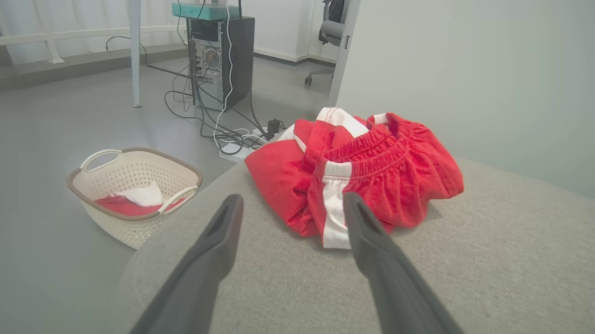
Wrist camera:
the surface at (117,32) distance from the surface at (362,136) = 227.6 cm
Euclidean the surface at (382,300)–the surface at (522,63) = 77.4 cm
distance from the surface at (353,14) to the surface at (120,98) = 140.5 cm
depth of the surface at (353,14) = 67.9 cm
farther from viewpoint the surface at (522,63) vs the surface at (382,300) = The surface at (522,63)
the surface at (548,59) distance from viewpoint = 55.1 cm
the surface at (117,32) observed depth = 178.1 cm
